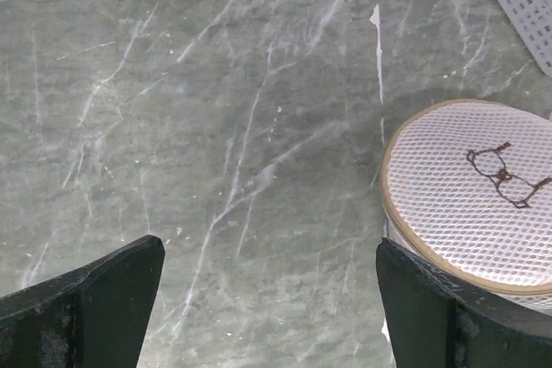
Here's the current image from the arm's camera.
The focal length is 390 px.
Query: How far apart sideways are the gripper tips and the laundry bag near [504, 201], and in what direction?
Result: 15.5 cm right.
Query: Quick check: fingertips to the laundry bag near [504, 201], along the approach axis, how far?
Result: 8.6 cm.
